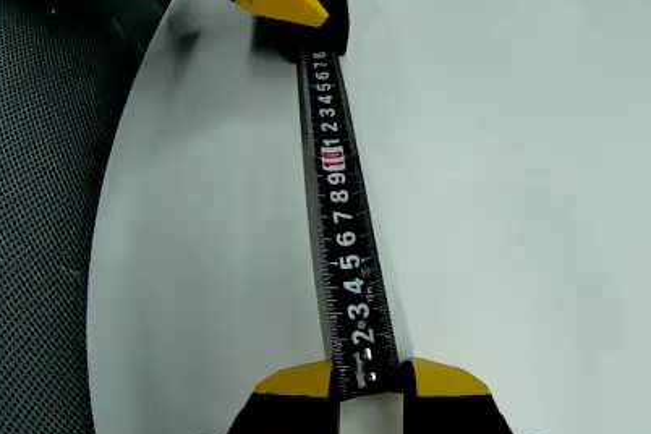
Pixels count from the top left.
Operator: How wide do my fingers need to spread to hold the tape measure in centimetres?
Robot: about 2.3 cm
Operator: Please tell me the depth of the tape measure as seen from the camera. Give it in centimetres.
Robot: about 11.8 cm
